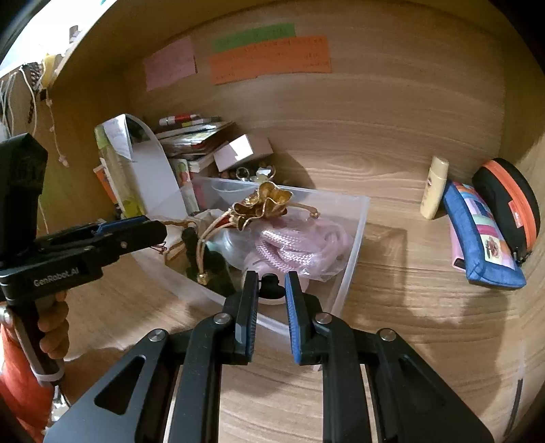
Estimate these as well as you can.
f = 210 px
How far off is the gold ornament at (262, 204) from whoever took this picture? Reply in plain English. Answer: Around 155 millimeters.
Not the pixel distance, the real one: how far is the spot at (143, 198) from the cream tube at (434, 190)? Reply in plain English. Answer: I get 517 millimeters.
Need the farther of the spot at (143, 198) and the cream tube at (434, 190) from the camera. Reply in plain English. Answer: The spot at (143, 198) is farther.
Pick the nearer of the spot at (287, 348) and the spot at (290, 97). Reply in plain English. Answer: Closer: the spot at (287, 348)
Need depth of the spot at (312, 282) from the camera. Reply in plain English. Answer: Somewhere near 223 millimeters.
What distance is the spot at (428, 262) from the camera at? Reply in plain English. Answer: About 213 millimeters from the camera.
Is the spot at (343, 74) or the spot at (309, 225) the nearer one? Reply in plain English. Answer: The closer one is the spot at (309, 225).
